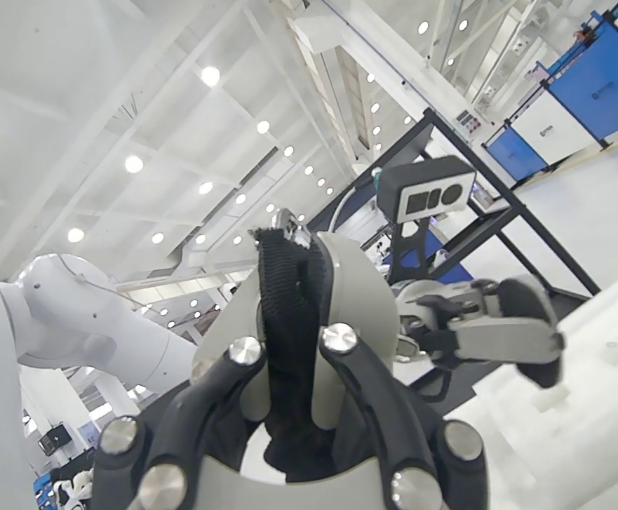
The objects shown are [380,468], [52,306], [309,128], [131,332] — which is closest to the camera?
[380,468]

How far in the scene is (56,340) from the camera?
37.2 cm

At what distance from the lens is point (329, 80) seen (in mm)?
5107

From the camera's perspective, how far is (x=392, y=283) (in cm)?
29.7

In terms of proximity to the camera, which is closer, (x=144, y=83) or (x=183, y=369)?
(x=183, y=369)

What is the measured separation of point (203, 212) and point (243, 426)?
21.849 feet

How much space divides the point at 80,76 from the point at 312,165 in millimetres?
4225

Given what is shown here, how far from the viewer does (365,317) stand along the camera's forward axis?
0.318 ft

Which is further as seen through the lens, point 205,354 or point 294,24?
point 294,24

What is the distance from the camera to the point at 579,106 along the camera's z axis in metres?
2.674

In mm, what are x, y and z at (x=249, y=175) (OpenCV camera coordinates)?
(-1167, -1517, 6459)

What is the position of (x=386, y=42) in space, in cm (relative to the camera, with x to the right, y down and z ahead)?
(92.3, -254.1, 396.7)

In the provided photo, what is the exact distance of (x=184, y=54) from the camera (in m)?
3.834

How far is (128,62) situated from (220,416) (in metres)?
4.443

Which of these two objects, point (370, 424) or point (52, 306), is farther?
point (52, 306)

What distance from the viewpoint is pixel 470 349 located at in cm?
18.4

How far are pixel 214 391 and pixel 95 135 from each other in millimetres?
4593

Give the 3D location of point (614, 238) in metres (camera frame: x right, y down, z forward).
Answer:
(1.698, -0.095, 1.779)

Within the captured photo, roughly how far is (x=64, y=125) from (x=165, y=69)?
4.240 feet

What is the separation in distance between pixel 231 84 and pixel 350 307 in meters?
5.186

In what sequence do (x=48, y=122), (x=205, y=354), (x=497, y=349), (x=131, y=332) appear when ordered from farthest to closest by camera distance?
(x=48, y=122)
(x=131, y=332)
(x=497, y=349)
(x=205, y=354)

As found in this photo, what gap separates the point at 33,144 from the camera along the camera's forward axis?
3503mm

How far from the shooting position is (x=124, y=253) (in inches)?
228.17
